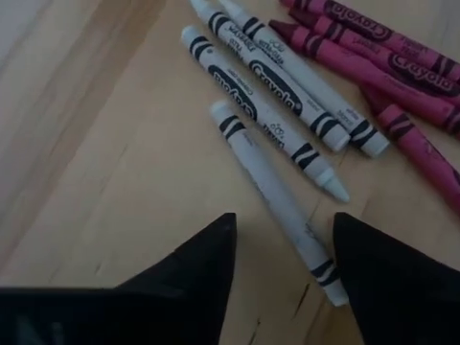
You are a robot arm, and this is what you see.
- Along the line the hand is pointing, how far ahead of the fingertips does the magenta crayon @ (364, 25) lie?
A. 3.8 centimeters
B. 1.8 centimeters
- A
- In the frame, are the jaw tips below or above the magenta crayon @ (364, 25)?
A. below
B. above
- A
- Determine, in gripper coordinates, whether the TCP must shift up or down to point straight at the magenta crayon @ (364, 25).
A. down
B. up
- B
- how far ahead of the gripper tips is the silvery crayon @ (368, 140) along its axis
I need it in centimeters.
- 1.3 centimeters
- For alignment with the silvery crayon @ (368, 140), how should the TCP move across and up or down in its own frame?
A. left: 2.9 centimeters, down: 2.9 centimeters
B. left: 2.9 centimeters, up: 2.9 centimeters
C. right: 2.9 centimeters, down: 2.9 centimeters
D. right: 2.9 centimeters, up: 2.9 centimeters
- D
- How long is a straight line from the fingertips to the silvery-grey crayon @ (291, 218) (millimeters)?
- 4 millimeters
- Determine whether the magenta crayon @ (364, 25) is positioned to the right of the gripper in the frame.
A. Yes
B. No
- A
